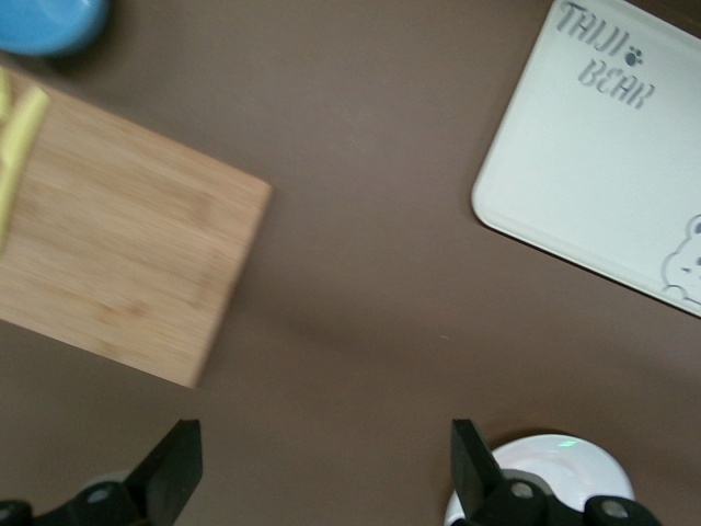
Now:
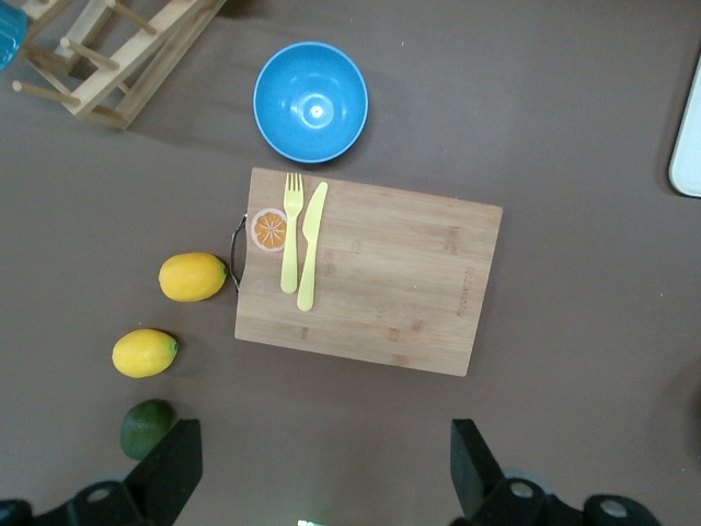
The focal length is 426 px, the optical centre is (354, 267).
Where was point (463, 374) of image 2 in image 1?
[188, 384]
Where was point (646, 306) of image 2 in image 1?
[425, 346]
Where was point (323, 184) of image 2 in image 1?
[40, 93]
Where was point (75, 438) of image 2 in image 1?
out of view
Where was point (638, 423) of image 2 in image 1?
[393, 484]
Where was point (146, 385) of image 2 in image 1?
out of view
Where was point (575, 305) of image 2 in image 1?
[343, 327]
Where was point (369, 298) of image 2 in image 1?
[80, 259]
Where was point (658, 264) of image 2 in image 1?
[446, 300]
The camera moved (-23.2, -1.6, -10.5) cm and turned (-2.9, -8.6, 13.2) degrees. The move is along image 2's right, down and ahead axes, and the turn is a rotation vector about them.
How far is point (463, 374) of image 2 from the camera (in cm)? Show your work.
Same point in image 1: (188, 384)
Lens distortion: small
Corrected for the turn = (188, 384) rotated by (2.9, 8.6, -13.2) degrees = (286, 383)
Parallax in x = 286 - 463 = -177 px
Pixels from centre = 286 - 354 = -68 px
Depth = (focal length · move right - pixels from centre · move ahead) / parallax = (426 · (-23.2) - (-68) · (-10.5)) / (-177) = (-9883.2 - 714) / (-177) = -10597.2 / (-177) = 59.9 cm
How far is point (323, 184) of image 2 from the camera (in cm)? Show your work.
Same point in image 1: (40, 93)
Lens distortion: small
Corrected for the turn = (40, 93) rotated by (2.9, 8.6, -13.2) degrees = (95, 150)
Parallax in x = 95 - 323 = -228 px
Pixels from centre = 95 - 354 = -259 px
Depth = (focal length · move right - pixels from centre · move ahead) / parallax = (426 · (-23.2) - (-259) · (-10.5)) / (-228) = (-9883.2 - 2719.5) / (-228) = -12602.7 / (-228) = 55.3 cm
